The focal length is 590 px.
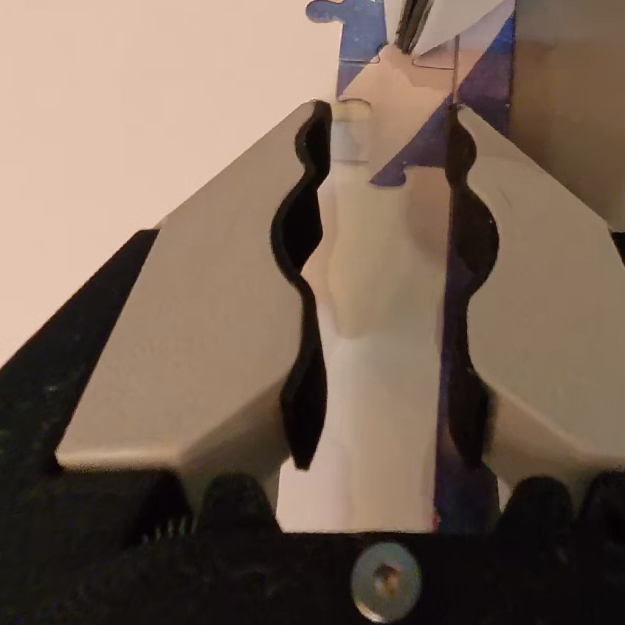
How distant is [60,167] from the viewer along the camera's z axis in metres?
0.165

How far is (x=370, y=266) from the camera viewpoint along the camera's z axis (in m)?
0.155

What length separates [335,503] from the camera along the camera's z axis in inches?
6.41

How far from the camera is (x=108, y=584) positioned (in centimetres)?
5.9

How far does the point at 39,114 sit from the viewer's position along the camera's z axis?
0.165 meters

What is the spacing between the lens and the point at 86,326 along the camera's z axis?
8.6cm

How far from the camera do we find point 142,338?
3.28 inches
